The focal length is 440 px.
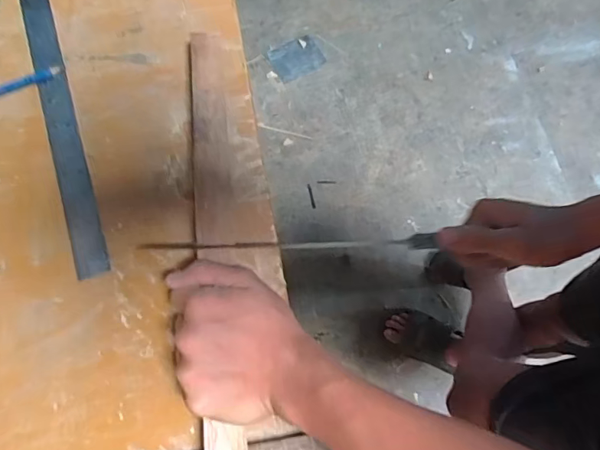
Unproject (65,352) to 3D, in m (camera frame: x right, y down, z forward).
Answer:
(-0.185, 0.101, 0.344)

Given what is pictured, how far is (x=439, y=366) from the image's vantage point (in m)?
1.105

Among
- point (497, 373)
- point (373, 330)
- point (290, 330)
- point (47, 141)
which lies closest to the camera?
point (290, 330)

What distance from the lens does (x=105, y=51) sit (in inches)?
16.78

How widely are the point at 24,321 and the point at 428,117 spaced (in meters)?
1.215

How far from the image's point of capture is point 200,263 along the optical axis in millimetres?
337

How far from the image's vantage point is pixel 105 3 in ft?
1.466

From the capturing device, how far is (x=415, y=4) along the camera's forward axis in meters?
1.459

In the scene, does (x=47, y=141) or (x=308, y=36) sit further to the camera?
(x=308, y=36)

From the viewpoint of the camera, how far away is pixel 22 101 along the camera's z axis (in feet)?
1.340

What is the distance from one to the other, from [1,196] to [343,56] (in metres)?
1.188

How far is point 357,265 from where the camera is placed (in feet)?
3.919

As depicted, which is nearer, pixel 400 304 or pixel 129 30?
pixel 129 30

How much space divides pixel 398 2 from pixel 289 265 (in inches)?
37.58

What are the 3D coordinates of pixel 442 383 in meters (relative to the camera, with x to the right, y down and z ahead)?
(0.347, 0.387, 1.090)

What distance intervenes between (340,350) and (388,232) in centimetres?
34.6

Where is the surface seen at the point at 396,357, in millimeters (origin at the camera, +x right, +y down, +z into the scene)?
(241, 334, 1119)

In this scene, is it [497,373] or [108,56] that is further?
[497,373]

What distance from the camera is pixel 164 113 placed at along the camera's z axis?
408mm

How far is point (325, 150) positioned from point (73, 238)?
97.0 centimetres

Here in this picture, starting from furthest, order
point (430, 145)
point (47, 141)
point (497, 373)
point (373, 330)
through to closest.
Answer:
point (430, 145) > point (373, 330) > point (497, 373) > point (47, 141)

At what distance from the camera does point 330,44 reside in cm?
139.9

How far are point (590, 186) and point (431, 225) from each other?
1.496 feet
